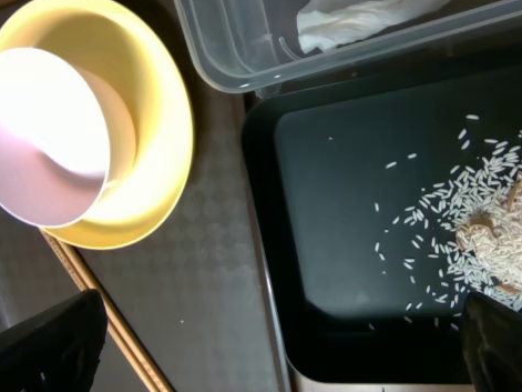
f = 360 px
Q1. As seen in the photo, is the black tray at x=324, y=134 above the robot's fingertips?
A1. Yes.

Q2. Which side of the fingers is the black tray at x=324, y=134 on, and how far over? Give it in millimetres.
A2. Just about 30mm right.

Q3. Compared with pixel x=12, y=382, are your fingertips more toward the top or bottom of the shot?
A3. The fingertips are closer to the top edge than pixel x=12, y=382.

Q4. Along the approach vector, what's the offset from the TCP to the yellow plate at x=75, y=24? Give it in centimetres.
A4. Roughly 21.5cm ahead of the tips.

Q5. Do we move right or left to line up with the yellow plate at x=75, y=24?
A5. Easy: left.

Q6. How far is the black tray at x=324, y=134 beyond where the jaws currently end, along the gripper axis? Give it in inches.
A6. Around 6.4in to go.

